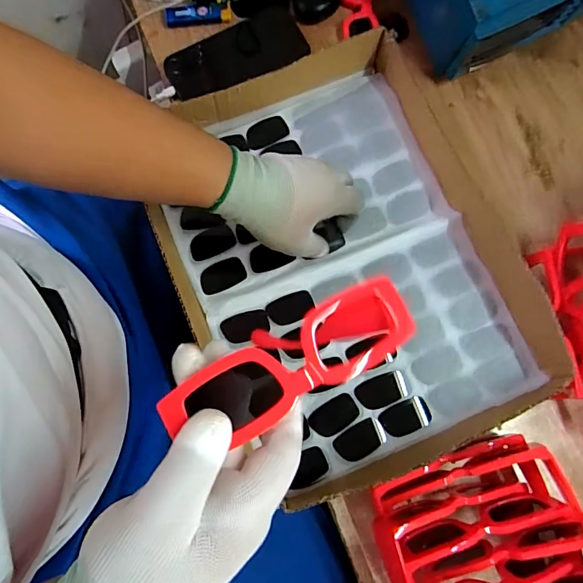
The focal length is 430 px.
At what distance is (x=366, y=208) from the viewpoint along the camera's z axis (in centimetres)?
49.4

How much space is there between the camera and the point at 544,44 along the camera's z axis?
580 millimetres

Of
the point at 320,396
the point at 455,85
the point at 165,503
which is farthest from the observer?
the point at 455,85

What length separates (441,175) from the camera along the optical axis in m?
0.498

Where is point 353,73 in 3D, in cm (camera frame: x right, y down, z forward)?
(6.8, -24.8, 51.8)

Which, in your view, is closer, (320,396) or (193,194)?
(193,194)

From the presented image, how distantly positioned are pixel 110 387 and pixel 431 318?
320 mm

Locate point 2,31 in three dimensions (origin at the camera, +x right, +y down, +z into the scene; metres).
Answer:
(-0.186, -0.166, 0.272)

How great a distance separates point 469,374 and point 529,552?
0.523 ft

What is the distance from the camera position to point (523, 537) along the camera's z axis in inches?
14.66

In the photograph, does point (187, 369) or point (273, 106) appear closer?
point (187, 369)

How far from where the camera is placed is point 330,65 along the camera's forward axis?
49.1 centimetres

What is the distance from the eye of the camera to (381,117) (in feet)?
1.680

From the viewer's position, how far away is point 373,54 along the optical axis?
51.0 centimetres

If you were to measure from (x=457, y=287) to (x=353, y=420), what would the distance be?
0.582ft

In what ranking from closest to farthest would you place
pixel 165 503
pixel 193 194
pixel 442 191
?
pixel 165 503 < pixel 193 194 < pixel 442 191

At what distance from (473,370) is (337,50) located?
1.188 ft

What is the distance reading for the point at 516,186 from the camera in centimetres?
52.2

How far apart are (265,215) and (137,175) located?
10.8cm

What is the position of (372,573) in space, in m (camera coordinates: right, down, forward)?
(0.077, 0.273, 0.406)

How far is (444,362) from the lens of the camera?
448 millimetres

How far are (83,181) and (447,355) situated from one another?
37.6cm

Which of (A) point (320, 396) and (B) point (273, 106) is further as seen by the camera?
(B) point (273, 106)
